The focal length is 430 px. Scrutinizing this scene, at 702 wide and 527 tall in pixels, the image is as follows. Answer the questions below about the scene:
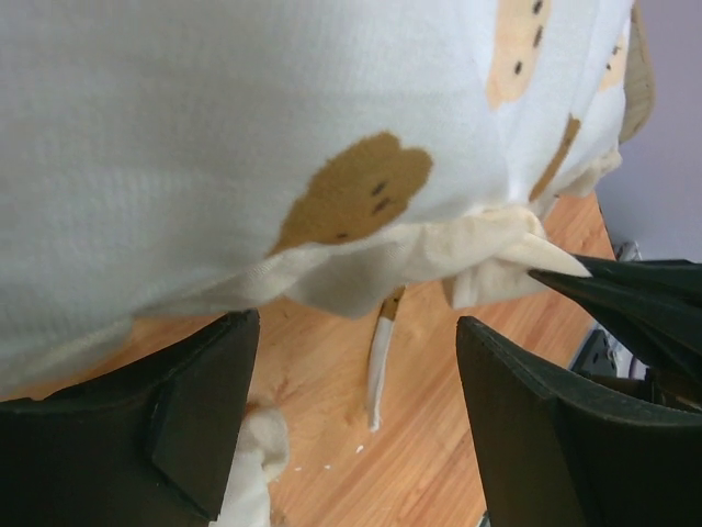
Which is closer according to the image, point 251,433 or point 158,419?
point 158,419

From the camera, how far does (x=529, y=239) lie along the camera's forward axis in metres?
0.16

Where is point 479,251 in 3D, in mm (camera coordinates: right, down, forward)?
(41, -5, 142)

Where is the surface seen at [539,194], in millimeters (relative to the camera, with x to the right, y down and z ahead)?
(76, -30, 178)

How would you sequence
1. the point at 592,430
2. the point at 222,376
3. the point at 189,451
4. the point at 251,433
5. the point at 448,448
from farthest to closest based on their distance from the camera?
the point at 448,448 → the point at 251,433 → the point at 222,376 → the point at 189,451 → the point at 592,430

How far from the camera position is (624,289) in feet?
0.54

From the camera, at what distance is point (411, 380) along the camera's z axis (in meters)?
0.31

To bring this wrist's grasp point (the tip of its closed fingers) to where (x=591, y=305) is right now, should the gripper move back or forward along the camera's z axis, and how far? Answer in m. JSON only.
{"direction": "forward", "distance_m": 0.040}

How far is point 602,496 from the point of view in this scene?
0.207 ft

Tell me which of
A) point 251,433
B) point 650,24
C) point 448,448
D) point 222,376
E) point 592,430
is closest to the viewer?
point 592,430

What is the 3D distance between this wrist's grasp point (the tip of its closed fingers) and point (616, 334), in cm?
12.7

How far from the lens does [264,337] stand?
0.791 feet

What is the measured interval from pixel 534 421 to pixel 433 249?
0.198 feet

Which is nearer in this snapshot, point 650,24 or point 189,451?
point 189,451

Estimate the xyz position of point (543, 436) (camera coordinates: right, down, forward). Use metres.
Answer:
(0.034, 0.031, 0.079)

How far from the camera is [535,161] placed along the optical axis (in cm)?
15.3

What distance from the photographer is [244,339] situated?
0.13 m

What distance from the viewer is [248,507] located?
0.585 ft

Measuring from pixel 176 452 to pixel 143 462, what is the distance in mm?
13

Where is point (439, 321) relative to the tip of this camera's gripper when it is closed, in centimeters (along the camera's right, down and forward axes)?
(6.5, 2.4, 18.8)

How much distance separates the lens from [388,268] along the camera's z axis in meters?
0.12

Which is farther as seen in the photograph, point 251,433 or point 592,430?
point 251,433

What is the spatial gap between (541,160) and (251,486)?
0.18 m

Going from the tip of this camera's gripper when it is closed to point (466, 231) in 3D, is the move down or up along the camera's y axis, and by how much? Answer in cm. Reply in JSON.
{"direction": "up", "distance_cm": 3.0}

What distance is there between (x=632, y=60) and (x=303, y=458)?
1.000ft

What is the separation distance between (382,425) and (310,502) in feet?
0.22

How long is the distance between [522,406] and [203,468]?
0.243 feet
